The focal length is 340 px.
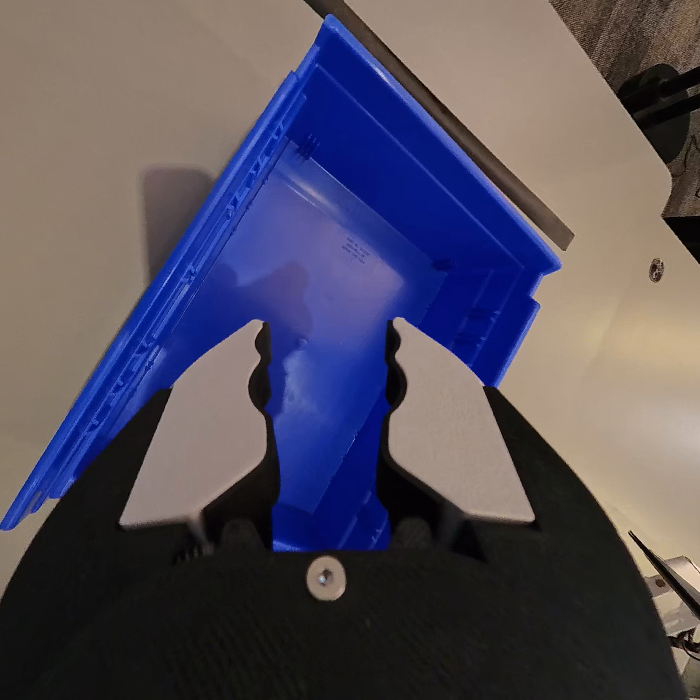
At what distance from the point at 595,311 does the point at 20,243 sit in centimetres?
55.8

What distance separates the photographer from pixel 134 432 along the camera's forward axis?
0.08m

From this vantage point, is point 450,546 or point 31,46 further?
point 31,46

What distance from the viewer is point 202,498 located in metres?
0.07

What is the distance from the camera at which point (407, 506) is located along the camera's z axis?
0.239ft

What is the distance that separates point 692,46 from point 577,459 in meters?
2.16

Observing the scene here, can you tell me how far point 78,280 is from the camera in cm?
21.6

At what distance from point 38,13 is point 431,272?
1.056 feet

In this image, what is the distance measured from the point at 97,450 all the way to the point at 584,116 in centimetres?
54.9

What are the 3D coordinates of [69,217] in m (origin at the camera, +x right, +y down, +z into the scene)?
(-0.183, -0.086, 0.209)

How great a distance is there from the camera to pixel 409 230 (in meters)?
0.29

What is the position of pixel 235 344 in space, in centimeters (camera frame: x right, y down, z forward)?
(-3.8, -0.2, 11.0)

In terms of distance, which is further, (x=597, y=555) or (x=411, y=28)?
(x=411, y=28)

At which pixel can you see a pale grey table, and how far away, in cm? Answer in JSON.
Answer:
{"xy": [81, 69], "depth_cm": 19.9}

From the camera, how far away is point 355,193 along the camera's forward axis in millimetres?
281

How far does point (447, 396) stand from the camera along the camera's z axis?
0.303 feet

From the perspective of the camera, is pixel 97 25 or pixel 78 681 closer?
pixel 78 681

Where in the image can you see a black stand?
(671,100)

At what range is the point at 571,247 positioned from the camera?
40.0cm
